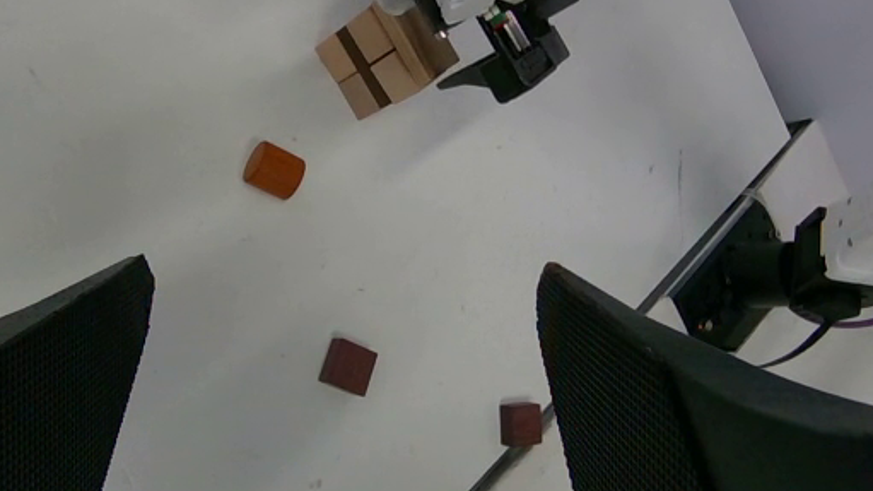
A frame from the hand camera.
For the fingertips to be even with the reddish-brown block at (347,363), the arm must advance 111 mm.
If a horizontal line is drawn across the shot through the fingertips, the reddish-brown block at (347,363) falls below it.
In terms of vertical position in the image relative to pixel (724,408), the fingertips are further up.
